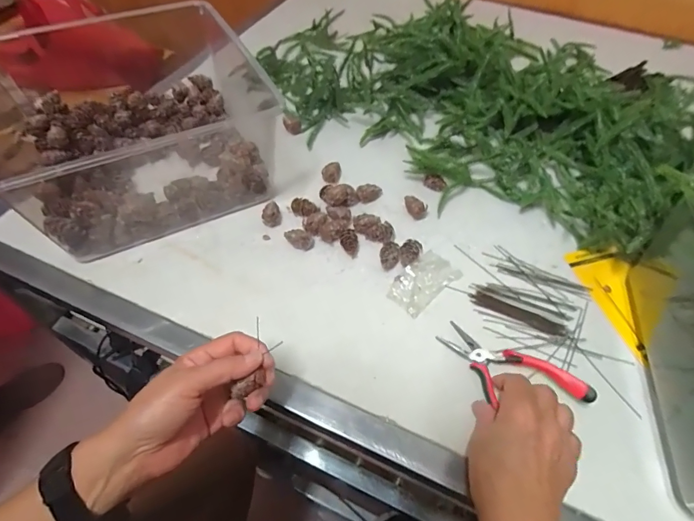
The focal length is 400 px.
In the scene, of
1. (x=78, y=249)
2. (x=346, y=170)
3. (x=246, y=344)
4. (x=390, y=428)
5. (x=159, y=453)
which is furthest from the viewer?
(x=346, y=170)

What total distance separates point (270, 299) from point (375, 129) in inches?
13.11

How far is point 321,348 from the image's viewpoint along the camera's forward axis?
1.429 ft

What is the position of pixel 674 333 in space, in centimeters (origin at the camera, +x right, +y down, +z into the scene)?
(36.0, 7.9, 44.8)

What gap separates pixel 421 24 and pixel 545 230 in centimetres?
43.1

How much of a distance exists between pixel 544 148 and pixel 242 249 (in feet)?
1.52

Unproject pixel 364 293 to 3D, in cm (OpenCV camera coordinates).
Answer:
(2.0, 3.7, 47.0)

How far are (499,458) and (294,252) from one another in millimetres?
315

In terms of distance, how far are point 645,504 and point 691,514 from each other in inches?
1.42

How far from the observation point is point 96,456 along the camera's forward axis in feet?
0.92

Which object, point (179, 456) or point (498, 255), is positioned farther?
point (498, 255)

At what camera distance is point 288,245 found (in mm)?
512

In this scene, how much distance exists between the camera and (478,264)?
50.5 centimetres

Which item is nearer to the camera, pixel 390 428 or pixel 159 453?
pixel 159 453

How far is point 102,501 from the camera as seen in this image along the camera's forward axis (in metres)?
0.28

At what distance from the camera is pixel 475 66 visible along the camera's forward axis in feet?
2.05

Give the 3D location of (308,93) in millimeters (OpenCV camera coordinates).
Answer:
(-64, -275, 662)

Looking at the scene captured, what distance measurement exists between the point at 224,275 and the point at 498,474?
333mm

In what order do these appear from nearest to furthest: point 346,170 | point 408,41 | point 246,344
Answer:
point 246,344 → point 346,170 → point 408,41

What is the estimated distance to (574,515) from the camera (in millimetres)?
347

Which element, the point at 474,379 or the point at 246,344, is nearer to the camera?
the point at 246,344

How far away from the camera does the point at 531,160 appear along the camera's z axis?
1.856 feet

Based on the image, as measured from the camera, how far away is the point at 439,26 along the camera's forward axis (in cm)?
64.8
